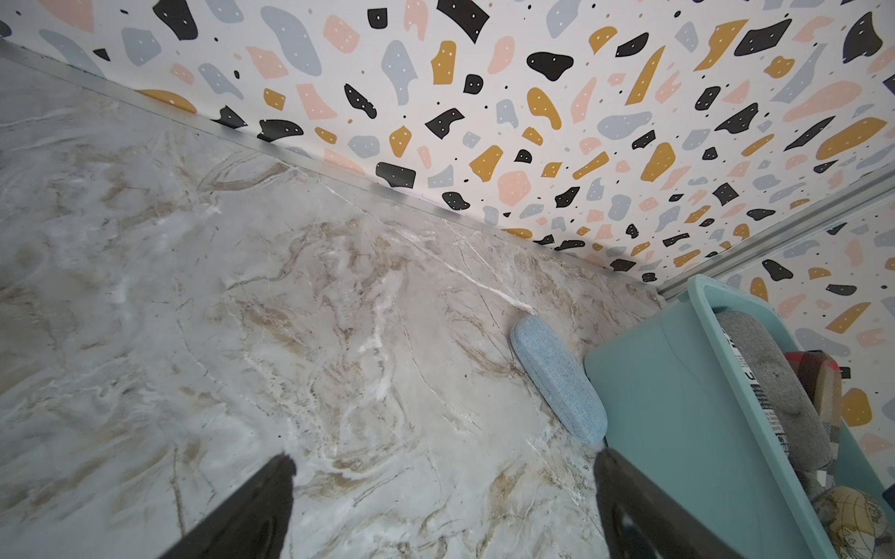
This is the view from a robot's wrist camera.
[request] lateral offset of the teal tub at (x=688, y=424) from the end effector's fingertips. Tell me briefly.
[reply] Should be 24.6 centimetres to the right.
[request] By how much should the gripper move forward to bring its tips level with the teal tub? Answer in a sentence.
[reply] The teal tub is 16.1 centimetres ahead.
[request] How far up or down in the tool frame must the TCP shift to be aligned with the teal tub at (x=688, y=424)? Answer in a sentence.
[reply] It's 16.4 centimetres down in the gripper's frame.
